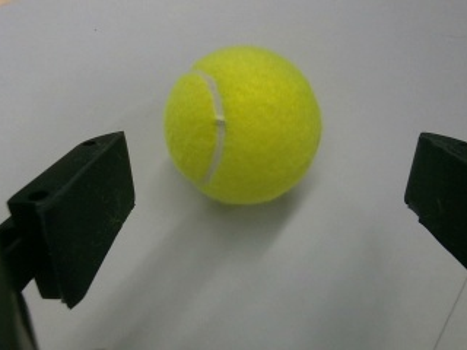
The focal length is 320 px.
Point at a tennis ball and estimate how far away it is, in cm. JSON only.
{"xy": [241, 120], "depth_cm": 10.6}
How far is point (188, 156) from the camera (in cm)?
11.7
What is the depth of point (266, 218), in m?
0.15
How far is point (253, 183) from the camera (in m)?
0.12
